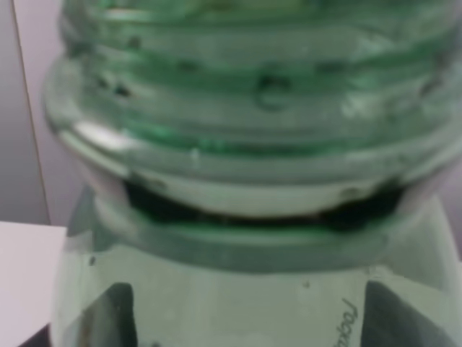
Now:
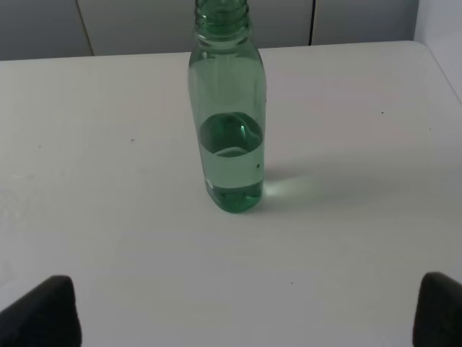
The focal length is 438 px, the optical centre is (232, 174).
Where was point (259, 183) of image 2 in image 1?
out of view
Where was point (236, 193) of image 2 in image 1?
out of view
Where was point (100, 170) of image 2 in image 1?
out of view
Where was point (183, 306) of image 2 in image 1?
out of view
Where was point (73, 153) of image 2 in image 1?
out of view
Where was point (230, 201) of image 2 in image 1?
out of view
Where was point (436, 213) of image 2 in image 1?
out of view
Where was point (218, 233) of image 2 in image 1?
out of view
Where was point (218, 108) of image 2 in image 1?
out of view
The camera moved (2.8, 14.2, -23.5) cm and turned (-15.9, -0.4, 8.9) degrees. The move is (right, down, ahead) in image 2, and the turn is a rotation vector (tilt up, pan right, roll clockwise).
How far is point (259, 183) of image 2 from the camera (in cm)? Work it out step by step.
In image 1: out of view, so can't triangulate
Depth by eye ≈ 44.7 cm
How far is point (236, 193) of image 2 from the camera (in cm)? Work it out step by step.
In image 1: out of view, so can't triangulate
Depth by eye ≈ 43.7 cm
